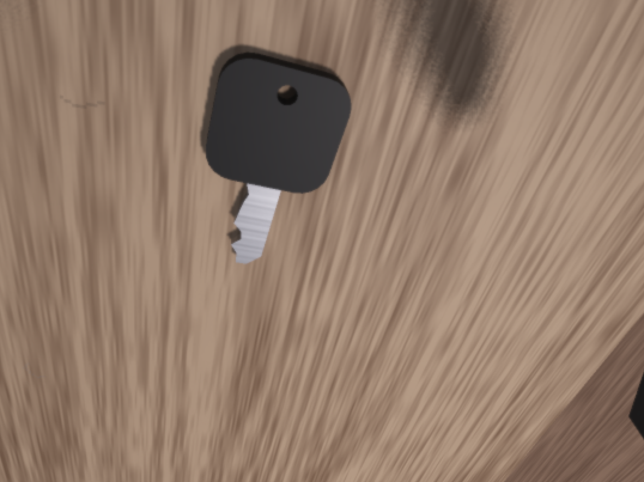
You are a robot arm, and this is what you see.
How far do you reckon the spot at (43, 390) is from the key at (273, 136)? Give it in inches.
The key at (273, 136) lies at a distance from the spot at (43, 390) of about 4.2 inches.
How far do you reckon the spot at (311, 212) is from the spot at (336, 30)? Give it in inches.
The spot at (336, 30) lies at a distance from the spot at (311, 212) of about 1.6 inches.
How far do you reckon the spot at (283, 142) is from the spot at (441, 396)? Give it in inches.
The spot at (441, 396) lies at a distance from the spot at (283, 142) of about 4.3 inches.
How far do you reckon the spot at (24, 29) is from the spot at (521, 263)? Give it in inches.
The spot at (521, 263) lies at a distance from the spot at (24, 29) of about 4.9 inches.
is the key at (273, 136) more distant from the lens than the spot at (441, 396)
no
